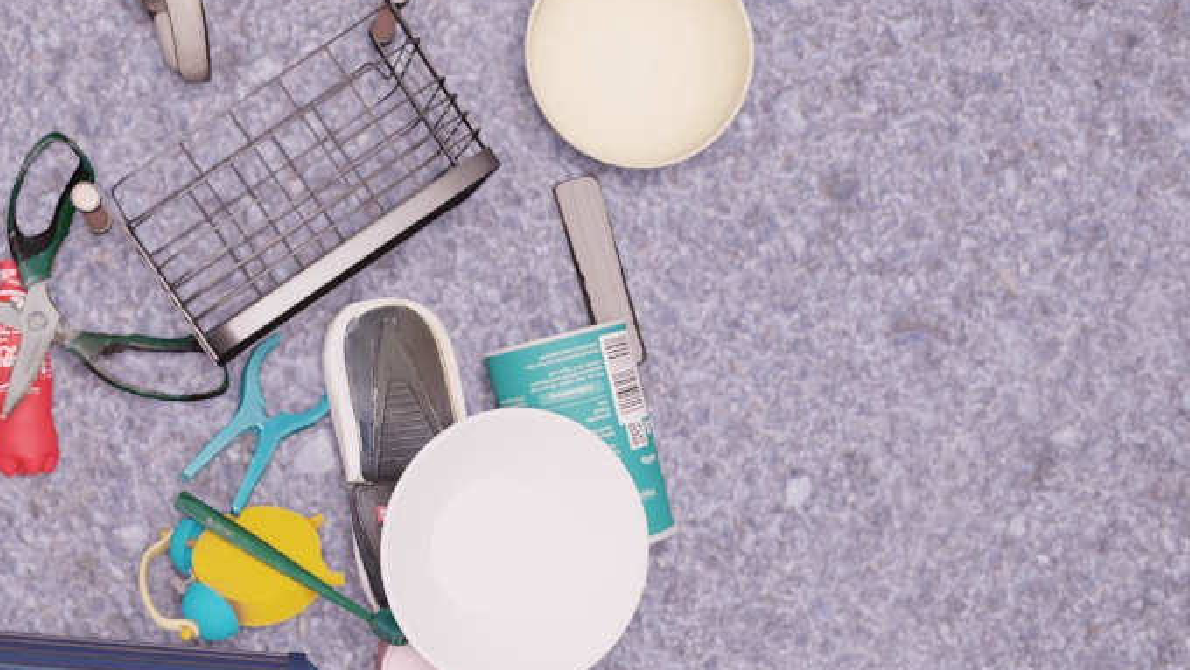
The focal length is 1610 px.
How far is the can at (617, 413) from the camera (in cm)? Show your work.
Opposite edges: (601, 324), (655, 541)
Actual size parallel to the image plane ≈ 14.9 cm
Apparent size = √((655 - 601)² + (541 - 324)²) = 224 px
Depth = focal length × actual size / apparent size = 1610 × 14.9 / 224 = 107.1 cm
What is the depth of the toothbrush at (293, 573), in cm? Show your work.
Opposite edges: (177, 495), (404, 637)
Actual size parallel to the image plane ≈ 17.1 cm
Apparent size = √((404 - 177)² + (637 - 495)²) = 268 px
Depth = focal length × actual size / apparent size = 1610 × 17.1 / 268 = 102.7 cm
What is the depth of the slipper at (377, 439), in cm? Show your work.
Opposite edges: (340, 310), (393, 607)
Actual size parallel to the image plane ≈ 19.5 cm
Apparent size = √((393 - 340)² + (607 - 310)²) = 302 px
Depth = focal length × actual size / apparent size = 1610 × 19.5 / 302 = 104.0 cm
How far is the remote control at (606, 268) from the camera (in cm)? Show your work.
Opposite edges: (586, 174), (639, 362)
Actual size parallel to the image plane ≈ 13.5 cm
Apparent size = √((639 - 586)² + (362 - 174)²) = 195 px
Depth = focal length × actual size / apparent size = 1610 × 13.5 / 195 = 111.5 cm
